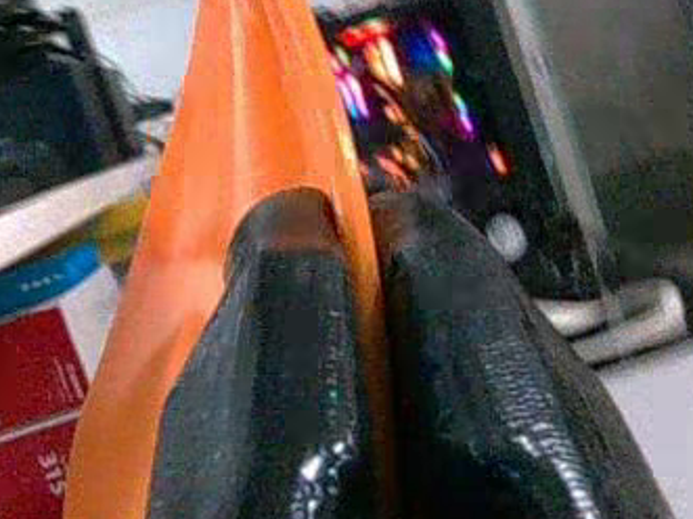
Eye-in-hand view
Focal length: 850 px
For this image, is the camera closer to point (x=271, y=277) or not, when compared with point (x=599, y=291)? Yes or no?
yes
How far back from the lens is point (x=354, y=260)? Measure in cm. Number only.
8.1
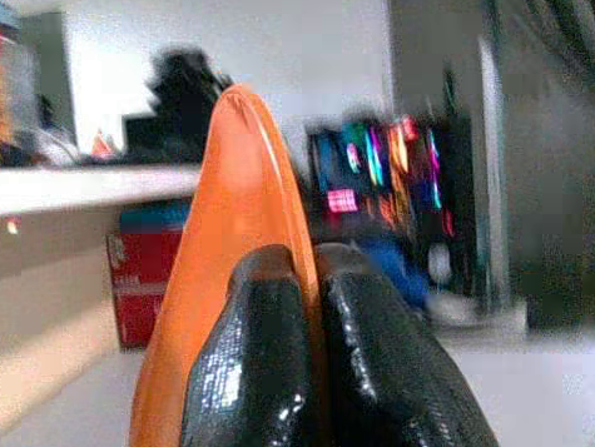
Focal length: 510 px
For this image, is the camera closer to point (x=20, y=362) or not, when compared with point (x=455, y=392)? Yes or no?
no
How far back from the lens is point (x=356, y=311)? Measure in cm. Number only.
7.0
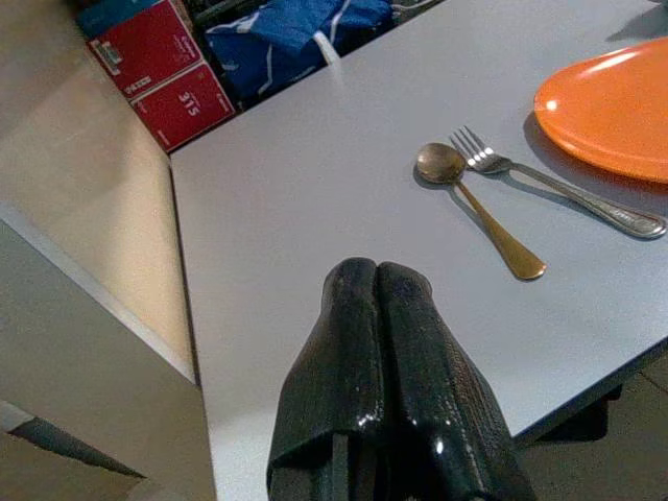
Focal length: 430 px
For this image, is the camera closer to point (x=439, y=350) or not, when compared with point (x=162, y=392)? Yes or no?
yes
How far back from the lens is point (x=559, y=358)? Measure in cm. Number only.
23.3
